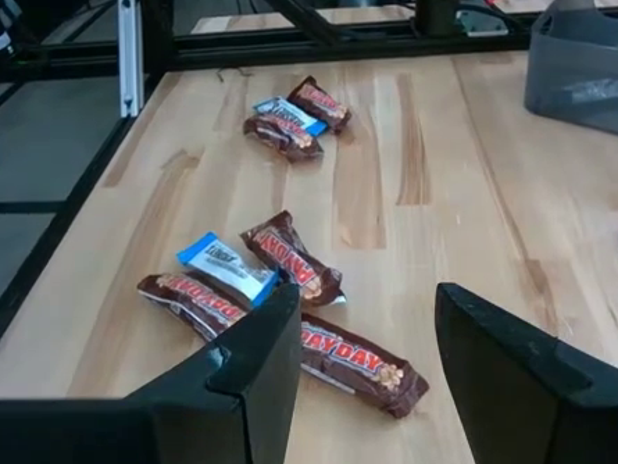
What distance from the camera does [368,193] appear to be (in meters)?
0.39

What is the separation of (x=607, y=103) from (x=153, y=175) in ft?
1.43

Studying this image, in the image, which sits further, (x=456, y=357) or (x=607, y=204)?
(x=607, y=204)

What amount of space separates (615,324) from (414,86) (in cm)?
33.9

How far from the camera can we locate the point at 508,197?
36.9 cm

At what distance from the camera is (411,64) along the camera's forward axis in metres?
0.56

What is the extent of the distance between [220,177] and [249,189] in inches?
1.49

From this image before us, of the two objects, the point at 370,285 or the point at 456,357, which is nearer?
the point at 456,357

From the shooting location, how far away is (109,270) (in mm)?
363

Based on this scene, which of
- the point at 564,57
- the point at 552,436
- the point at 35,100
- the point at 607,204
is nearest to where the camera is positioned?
the point at 552,436

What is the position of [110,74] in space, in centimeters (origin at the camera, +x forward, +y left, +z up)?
(62.8, 26.9, 21.4)

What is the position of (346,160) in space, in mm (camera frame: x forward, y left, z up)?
(431, -36, 68)

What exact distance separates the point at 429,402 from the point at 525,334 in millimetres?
203

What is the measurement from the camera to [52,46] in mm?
665

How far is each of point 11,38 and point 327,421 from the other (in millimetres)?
680

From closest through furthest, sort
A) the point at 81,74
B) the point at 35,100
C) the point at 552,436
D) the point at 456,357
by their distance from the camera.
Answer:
the point at 552,436
the point at 456,357
the point at 81,74
the point at 35,100

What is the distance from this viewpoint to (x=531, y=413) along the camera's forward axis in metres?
0.06

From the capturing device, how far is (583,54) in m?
0.39

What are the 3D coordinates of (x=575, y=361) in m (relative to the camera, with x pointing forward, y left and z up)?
(0.065, -0.040, -0.019)

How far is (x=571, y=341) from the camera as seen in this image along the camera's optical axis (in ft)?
0.90

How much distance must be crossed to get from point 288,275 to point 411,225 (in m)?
0.11

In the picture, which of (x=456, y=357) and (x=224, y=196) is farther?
(x=224, y=196)

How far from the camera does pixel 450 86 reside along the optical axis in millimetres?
509
